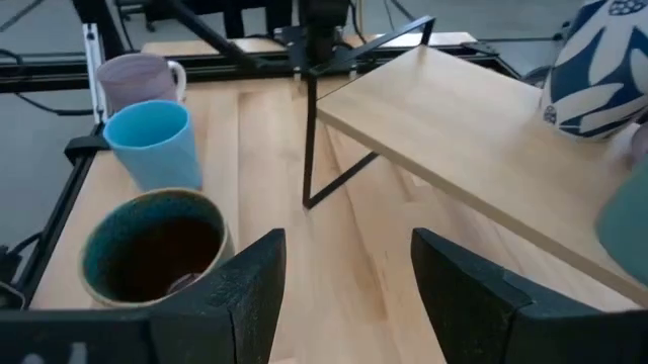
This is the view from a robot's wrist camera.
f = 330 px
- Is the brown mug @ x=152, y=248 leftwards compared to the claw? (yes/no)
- yes
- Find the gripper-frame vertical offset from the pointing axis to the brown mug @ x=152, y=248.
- The gripper should go 97 mm down.
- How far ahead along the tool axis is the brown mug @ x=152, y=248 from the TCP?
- 151 mm ahead.
